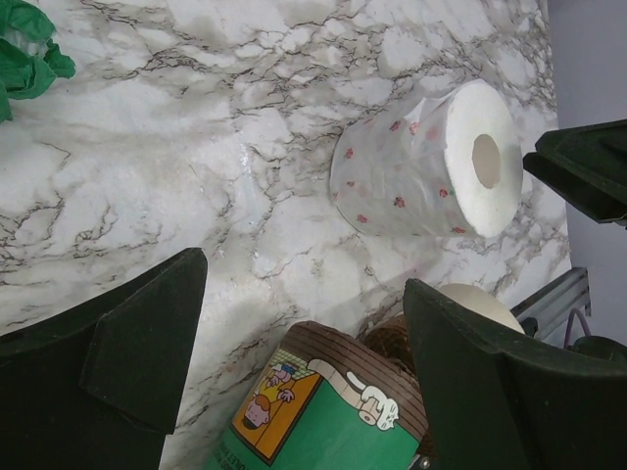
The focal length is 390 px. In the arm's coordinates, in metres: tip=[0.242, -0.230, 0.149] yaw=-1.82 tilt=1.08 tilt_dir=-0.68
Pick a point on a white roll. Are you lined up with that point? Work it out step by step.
White roll: pixel (434, 166)
Spot straight below the gripper: (183, 276)
Error right in the image ~ 0.126 m
Error up in the image ~ 0.070 m
Image right, in the arm's axes = (cos(yaw), sin(yaw)) = (cos(-1.82), sin(-1.82)) = (-0.247, -0.969)
Image up, in the arm's axes = (-sin(yaw), cos(yaw)) = (0.969, -0.247)
Move = error right * image right + error up * image up = 0.126 * (-0.247, -0.969) + 0.070 * (0.969, -0.247) = (0.037, -0.139) m
New position = tip + move = (0.242, -0.230) + (0.037, -0.139) = (0.279, -0.369) m
Length of the move = sqrt(0.037**2 + (-0.139)**2) = 0.144 m
Lined up (within 0.02 m)? 0.144 >= 0.02, so no
